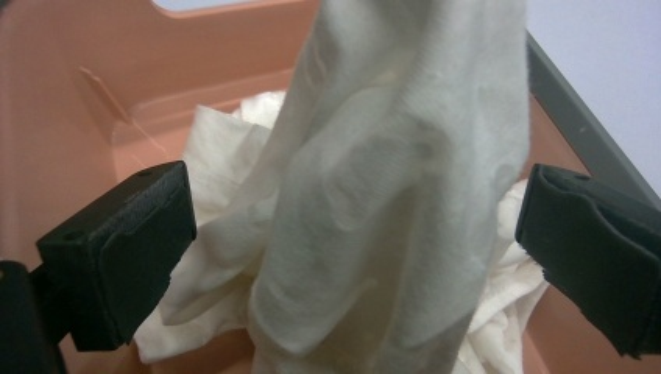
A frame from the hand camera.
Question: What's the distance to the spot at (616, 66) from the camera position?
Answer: 289 mm

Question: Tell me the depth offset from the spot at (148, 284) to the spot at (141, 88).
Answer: 116 mm

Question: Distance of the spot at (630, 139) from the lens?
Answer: 252 mm

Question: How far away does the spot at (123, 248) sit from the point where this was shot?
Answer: 62 mm

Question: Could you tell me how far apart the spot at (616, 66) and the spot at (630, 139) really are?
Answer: 80 mm

